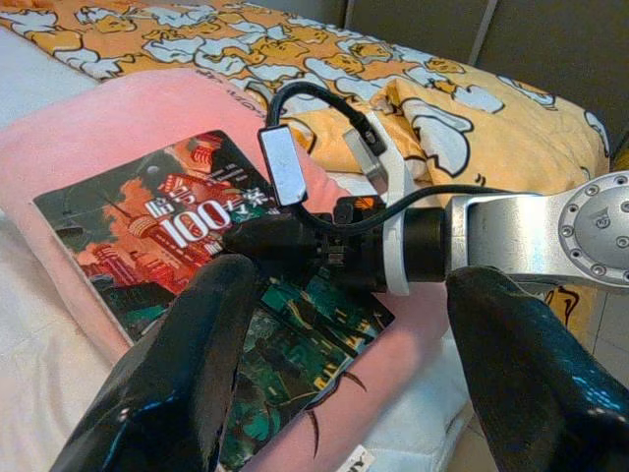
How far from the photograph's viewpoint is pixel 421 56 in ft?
3.452

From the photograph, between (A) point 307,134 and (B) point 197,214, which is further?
(A) point 307,134

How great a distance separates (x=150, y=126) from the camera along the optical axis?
33.4 centimetres

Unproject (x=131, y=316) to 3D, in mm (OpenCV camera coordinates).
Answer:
(-109, 45, 235)

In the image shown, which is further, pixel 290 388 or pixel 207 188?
pixel 207 188

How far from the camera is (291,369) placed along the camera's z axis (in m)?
0.241

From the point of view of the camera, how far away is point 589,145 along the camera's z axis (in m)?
0.835

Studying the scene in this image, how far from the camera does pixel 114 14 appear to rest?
1.010 metres

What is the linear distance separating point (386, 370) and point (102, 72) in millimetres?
761

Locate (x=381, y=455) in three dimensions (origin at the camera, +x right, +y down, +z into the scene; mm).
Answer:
(48, 161, 300)

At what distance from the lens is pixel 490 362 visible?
0.258 feet

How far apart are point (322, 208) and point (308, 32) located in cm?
97.4

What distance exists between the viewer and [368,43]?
108.7 cm

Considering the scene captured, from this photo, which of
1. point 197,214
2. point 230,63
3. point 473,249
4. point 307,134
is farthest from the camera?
point 230,63

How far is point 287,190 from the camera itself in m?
0.179

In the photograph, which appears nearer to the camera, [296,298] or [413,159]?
[296,298]

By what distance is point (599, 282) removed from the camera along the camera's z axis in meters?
0.199

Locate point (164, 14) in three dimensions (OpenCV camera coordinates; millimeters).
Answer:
(-412, -608, 1077)

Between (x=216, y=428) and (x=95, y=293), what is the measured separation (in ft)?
0.669

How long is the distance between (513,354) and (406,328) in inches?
8.54

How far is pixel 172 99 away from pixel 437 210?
0.862 feet

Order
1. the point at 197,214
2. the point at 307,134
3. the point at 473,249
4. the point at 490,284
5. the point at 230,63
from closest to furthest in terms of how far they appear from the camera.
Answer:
1. the point at 490,284
2. the point at 473,249
3. the point at 197,214
4. the point at 307,134
5. the point at 230,63

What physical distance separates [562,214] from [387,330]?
12.8 centimetres
